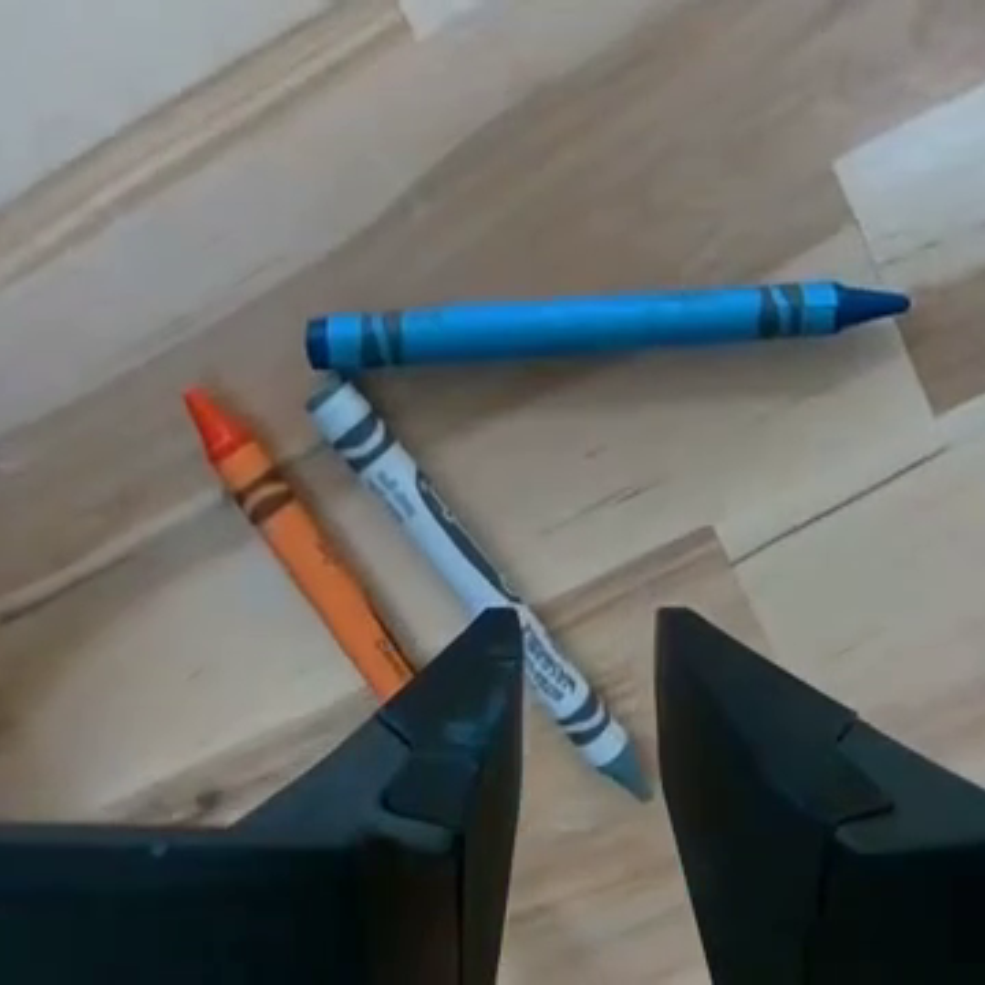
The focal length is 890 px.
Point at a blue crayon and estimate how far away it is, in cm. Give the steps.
Pixel: (567, 326)
Opposite edges: (306, 344), (907, 303)
Apparent span = √((907 - 306)² + (344 - 303)²) = 602 px
True span ≈ 9.3 cm
Distance = focal length × true span / apparent span = 890 × 9.3 / 602 = 13.7 cm
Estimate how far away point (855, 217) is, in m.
0.136
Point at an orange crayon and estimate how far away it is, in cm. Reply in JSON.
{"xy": [239, 455], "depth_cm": 14.5}
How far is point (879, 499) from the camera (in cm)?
14.8
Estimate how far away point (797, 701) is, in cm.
7.8
